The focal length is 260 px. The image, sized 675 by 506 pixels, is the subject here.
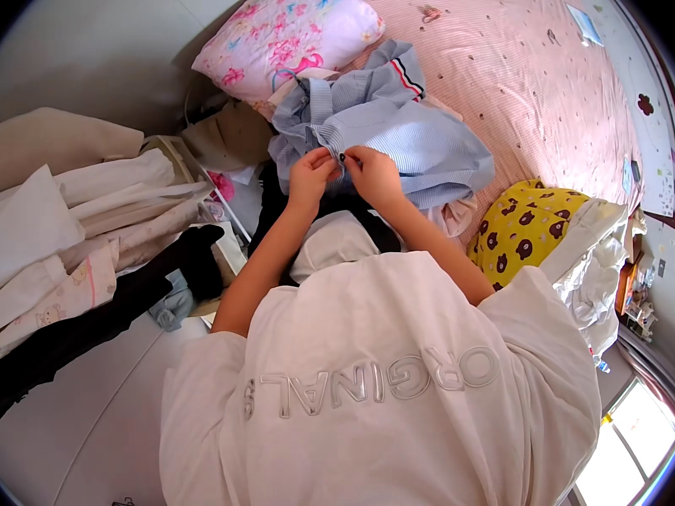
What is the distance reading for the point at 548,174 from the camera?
662 mm

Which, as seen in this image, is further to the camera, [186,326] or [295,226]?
[186,326]

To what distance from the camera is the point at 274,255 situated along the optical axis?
34.5cm

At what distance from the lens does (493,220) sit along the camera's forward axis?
61.3cm

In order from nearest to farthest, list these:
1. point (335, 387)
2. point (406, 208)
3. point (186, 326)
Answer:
point (335, 387), point (406, 208), point (186, 326)

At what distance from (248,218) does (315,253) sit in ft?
2.925

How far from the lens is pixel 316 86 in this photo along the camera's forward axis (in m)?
0.454

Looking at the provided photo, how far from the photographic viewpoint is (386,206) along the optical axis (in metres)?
0.337

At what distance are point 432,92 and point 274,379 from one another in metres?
0.727

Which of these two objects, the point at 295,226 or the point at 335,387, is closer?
the point at 335,387

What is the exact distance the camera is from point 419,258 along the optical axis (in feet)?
0.790

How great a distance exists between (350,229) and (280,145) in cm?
34.6

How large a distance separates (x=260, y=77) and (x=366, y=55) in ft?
0.930

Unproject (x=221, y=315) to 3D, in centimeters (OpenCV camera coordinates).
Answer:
(-16.1, 8.6, 32.6)

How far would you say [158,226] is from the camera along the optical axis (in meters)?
0.419

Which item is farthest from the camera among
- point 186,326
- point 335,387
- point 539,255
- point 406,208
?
point 186,326

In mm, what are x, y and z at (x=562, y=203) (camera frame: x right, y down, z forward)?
(507, -118, 410)

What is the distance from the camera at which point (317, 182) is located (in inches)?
14.18

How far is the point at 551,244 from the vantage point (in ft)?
1.251

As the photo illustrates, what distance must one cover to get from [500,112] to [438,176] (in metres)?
0.408

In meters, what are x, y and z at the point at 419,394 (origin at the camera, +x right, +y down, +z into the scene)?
(0.056, 0.094, 0.149)

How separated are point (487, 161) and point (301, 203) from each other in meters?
0.420

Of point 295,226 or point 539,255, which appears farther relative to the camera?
point 539,255
